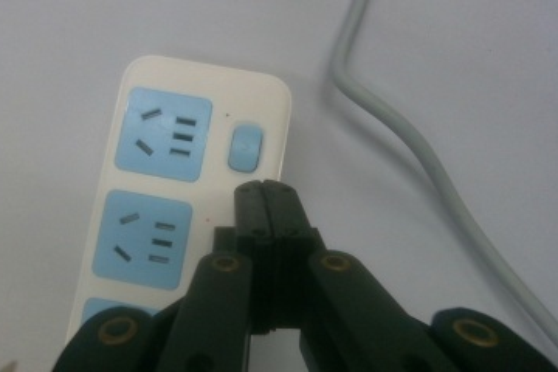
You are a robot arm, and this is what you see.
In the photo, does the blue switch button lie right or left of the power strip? Right.
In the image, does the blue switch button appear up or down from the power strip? Up.
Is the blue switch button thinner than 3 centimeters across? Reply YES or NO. YES.
